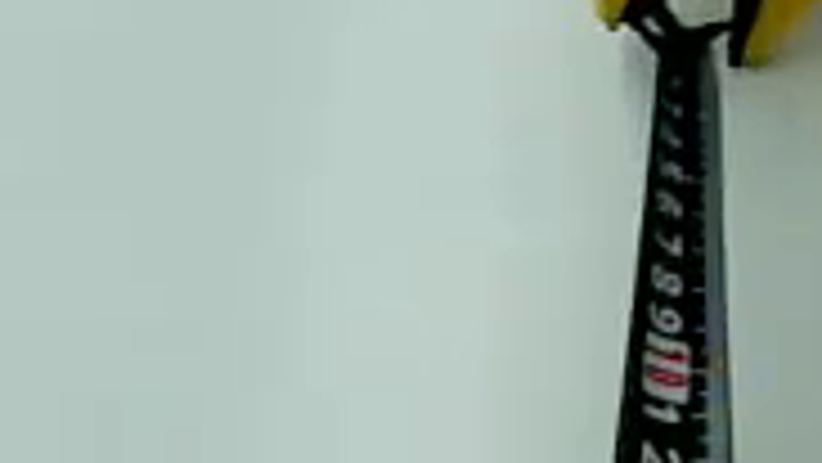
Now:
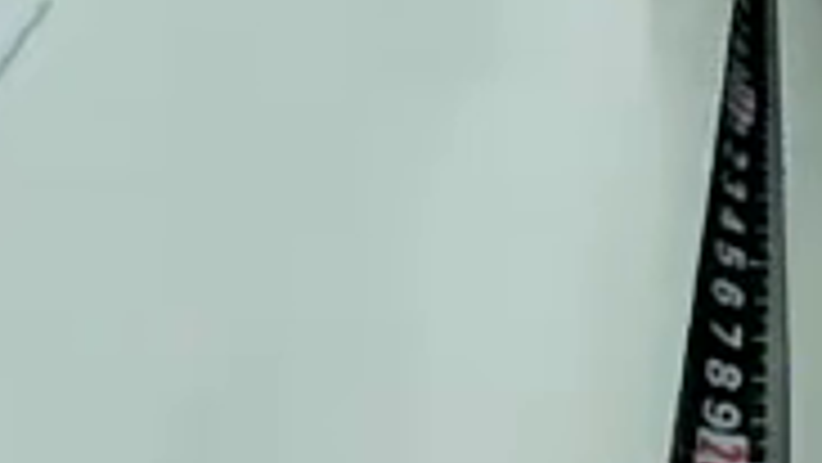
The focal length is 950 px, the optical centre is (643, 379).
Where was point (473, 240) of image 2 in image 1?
[388, 267]
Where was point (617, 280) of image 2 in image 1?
[540, 307]
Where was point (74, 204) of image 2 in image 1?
out of view
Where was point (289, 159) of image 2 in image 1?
[194, 185]
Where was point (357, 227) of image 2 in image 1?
[266, 255]
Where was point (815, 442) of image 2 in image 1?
out of view
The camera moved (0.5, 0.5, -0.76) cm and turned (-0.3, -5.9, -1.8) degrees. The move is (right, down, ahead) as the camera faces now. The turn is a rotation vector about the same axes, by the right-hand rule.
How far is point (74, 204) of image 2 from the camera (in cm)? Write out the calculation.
Same point in image 1: out of view, so can't triangulate
Depth by eye ≈ 25.1 cm
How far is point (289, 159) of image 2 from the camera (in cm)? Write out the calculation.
Same point in image 1: (194, 185)
Lens distortion: too large to triangulate
Depth by eye ≈ 24.7 cm
